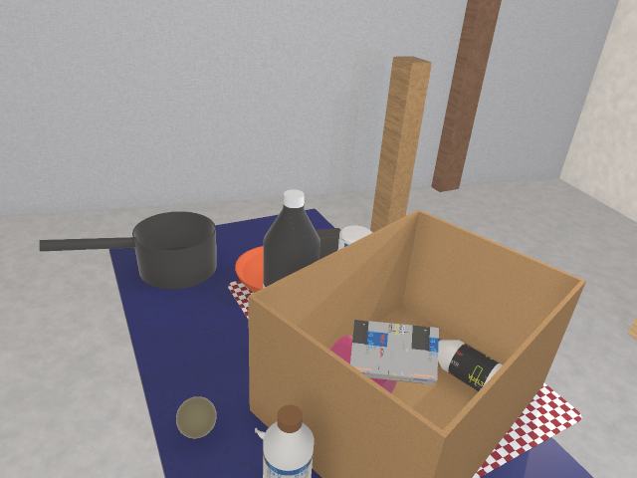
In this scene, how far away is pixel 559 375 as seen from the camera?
2.010m

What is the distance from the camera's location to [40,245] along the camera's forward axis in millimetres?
898

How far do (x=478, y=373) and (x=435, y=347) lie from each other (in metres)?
0.150

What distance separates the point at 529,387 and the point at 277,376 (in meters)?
0.381

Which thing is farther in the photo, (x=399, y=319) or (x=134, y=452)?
(x=134, y=452)

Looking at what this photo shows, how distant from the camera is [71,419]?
168.0cm

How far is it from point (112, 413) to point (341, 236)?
1.208 meters

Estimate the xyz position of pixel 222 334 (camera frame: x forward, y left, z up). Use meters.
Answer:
(0.899, 0.178, -0.176)

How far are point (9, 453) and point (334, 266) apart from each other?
1445 millimetres

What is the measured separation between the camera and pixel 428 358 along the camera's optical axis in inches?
26.77

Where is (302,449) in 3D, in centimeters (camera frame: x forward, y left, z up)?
(57.2, 1.9, -24.8)

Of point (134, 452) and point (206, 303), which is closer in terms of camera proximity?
point (206, 303)

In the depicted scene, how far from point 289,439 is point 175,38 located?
256.6cm

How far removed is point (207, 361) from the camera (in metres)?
0.836

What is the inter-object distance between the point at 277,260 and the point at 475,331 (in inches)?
16.19

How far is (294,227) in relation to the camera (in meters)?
0.710

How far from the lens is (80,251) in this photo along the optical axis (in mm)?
2587

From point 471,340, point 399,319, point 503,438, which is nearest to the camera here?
point 503,438

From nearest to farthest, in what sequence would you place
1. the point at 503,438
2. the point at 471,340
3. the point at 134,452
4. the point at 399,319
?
1. the point at 503,438
2. the point at 471,340
3. the point at 399,319
4. the point at 134,452

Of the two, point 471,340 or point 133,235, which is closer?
point 471,340

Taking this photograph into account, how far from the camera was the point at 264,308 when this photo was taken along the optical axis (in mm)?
624

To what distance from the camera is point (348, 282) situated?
0.806 meters

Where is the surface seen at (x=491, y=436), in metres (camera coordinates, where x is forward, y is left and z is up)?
(0.657, -0.233, -0.267)
